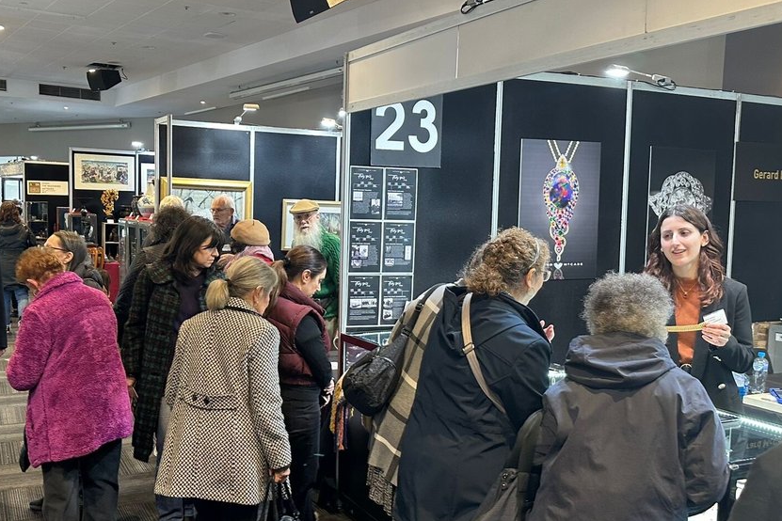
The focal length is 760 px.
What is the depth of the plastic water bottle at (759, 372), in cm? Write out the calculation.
Edge pixels: (764, 350), (755, 393)
Physical span ≈ 15.9 cm
Apparent span = √((764 - 755)² + (393 - 350)²) = 44 px
Distance = focal length · physical span / apparent span = 760 · 15.9 / 44 = 274.6 cm
